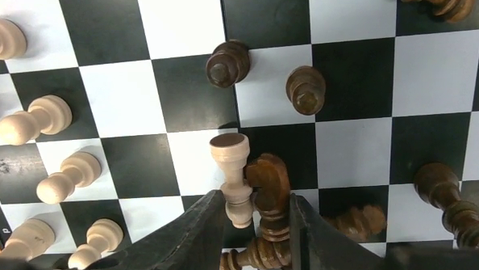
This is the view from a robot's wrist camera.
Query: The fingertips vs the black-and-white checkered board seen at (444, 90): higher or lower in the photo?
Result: lower
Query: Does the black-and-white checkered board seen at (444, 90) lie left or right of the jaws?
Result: right
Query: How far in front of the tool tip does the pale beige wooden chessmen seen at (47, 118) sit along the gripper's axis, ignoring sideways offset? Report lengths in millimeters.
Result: about 20mm
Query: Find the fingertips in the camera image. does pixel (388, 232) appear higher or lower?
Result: lower
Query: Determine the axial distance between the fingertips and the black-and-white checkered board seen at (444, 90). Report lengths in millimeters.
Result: about 26mm
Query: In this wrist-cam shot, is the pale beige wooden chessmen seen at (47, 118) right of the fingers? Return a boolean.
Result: false
